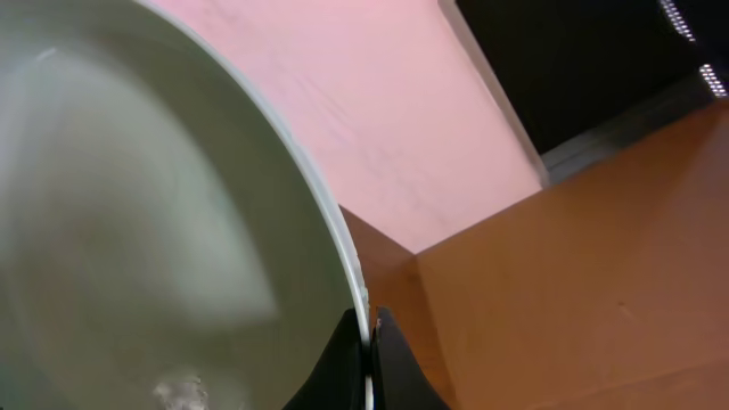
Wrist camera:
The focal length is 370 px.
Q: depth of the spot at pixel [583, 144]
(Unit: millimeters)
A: 719 mm
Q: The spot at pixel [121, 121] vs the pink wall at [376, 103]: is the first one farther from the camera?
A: no
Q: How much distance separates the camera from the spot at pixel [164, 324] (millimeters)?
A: 133 mm
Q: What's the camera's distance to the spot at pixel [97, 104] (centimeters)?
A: 12 cm
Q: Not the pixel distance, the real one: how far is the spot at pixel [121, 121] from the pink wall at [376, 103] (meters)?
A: 0.50 m
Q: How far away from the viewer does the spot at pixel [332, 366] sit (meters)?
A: 0.07 m
